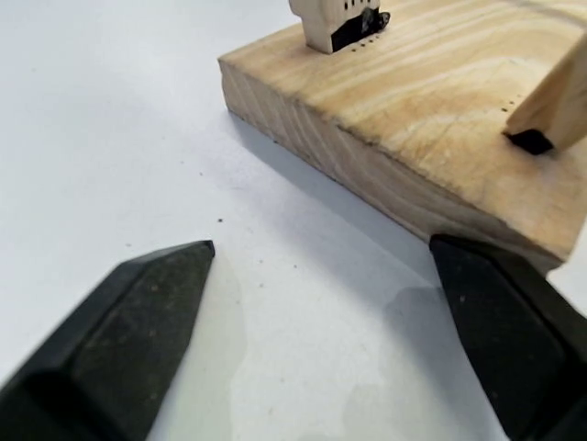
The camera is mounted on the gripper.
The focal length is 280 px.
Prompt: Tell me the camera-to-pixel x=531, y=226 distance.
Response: About 7.4 cm.

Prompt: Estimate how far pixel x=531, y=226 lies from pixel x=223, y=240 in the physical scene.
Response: About 9.8 cm.

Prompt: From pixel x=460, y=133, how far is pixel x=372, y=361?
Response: About 7.8 cm.

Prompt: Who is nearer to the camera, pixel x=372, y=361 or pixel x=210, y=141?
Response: Pixel x=372, y=361.

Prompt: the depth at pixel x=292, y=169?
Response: About 13.1 cm.

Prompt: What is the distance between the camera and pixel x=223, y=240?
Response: About 10.9 cm.

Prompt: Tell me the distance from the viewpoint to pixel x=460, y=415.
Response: About 7.6 cm.

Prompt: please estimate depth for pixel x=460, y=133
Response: About 9.2 cm.

